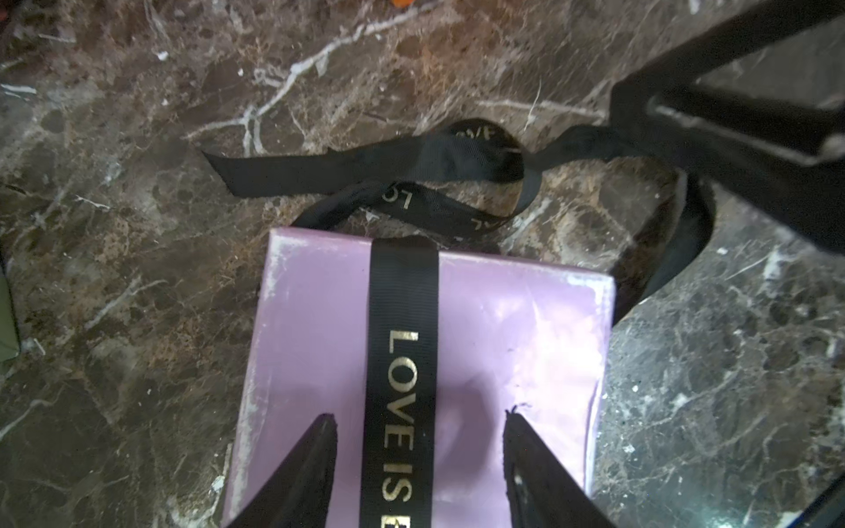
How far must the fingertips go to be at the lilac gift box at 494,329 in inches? 1.6 inches in a straight line.
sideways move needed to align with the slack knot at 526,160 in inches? It comes to 2.6 inches right.
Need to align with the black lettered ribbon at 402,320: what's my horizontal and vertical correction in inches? About 0.2 inches left and 0.9 inches up.
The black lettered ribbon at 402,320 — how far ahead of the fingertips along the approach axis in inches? 1.0 inches ahead.
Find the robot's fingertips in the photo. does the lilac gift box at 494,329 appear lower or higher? In the photo, the lilac gift box at 494,329 appears higher than the robot's fingertips.
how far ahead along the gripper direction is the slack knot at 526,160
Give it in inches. It's 5.1 inches.
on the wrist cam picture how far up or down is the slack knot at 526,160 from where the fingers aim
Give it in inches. Estimate: 2.3 inches up.
